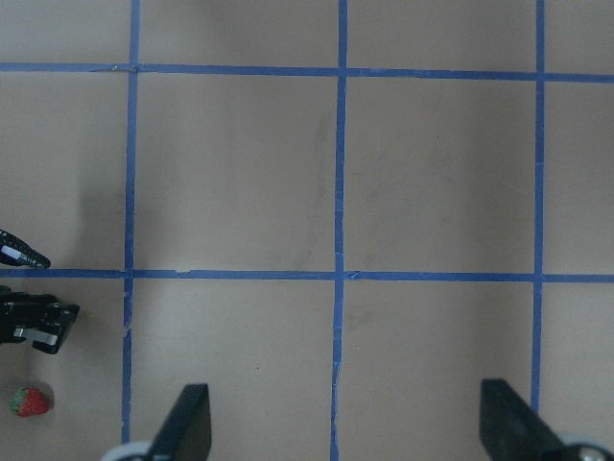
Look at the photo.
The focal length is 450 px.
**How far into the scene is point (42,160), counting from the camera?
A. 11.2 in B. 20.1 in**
B. 20.1 in

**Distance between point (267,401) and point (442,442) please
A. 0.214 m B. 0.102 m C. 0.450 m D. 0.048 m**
A. 0.214 m

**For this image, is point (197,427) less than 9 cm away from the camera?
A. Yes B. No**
B. No

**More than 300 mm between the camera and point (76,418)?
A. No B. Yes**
B. Yes

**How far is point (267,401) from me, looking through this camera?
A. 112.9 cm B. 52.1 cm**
B. 52.1 cm

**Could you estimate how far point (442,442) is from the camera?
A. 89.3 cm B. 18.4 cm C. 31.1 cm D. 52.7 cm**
D. 52.7 cm

